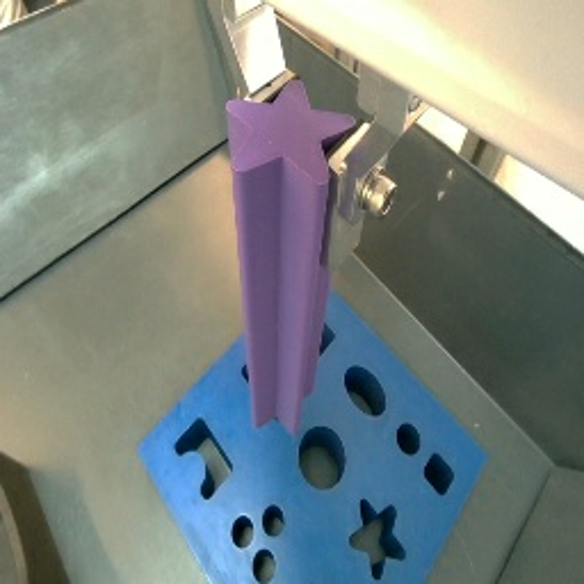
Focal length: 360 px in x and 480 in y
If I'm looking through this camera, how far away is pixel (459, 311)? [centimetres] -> 39.9 centimetres
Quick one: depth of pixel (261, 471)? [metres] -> 0.316 metres
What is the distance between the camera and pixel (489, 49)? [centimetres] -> 6.3 centimetres
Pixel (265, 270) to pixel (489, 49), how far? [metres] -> 0.089 metres
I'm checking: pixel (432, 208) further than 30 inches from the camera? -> Nope
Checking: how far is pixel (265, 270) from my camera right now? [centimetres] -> 13.6 centimetres
